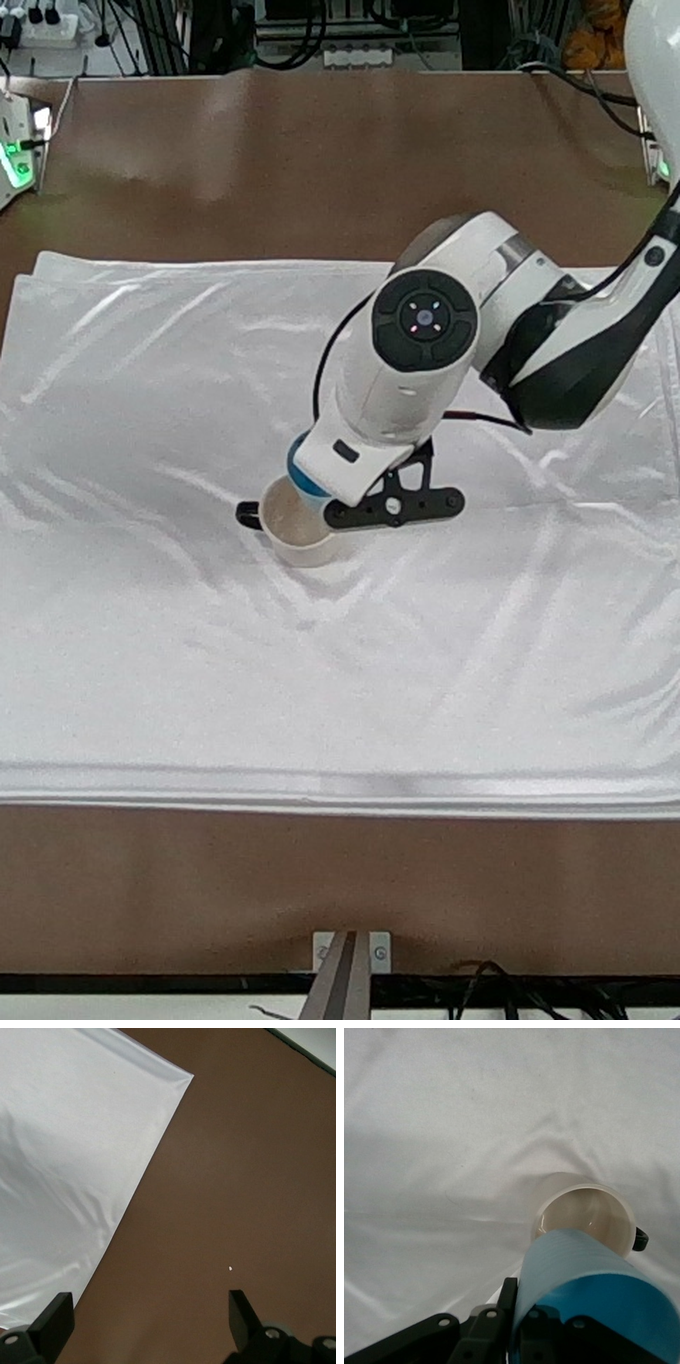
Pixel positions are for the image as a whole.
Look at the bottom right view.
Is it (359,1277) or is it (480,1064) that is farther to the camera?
(359,1277)

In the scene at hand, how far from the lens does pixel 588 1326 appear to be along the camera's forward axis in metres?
0.105

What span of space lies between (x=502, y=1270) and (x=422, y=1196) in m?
0.127

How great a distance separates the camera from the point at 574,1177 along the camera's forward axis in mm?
298

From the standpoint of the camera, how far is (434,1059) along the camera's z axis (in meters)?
0.274

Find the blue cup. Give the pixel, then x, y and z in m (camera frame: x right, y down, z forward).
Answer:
(590, 1301), at (0.057, 0.076, 0.191)

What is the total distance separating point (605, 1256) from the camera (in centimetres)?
15.4

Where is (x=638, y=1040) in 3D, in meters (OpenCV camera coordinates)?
(0.132, -0.162, 0.271)

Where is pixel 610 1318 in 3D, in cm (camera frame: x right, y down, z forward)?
(6.7, 8.3, 17.6)

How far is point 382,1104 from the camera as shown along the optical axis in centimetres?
28.3

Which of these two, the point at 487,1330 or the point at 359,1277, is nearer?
the point at 487,1330

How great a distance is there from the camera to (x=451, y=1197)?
12.11 inches

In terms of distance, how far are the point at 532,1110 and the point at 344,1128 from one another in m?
0.192

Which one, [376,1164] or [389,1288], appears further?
[389,1288]

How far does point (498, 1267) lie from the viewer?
329 mm

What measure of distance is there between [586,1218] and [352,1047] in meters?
0.286

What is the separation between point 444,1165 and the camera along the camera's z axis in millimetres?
299

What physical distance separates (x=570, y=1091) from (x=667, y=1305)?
0.224 meters
